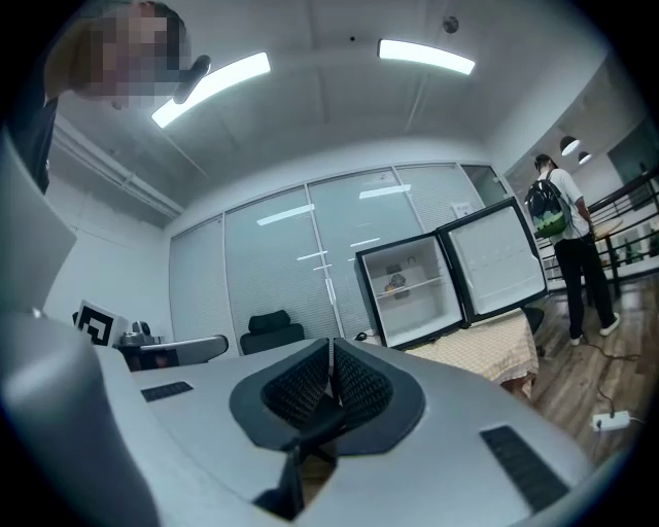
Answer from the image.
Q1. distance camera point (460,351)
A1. Along the camera's viewing axis, point (460,351) is 1.3 ft out.

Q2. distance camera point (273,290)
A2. Along the camera's viewing axis, point (273,290) is 4.9 ft out.

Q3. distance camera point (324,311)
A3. Along the camera's viewing axis, point (324,311) is 4.6 ft out.

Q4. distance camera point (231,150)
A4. Along the camera's viewing axis, point (231,150) is 6.5 ft out.

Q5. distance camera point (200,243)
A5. Along the camera's viewing axis, point (200,243) is 5.6 ft out.

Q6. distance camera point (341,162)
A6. Along the camera's viewing axis, point (341,162) is 5.9 ft out.

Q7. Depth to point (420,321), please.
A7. The image puts point (420,321) at a depth of 2.5 ft.

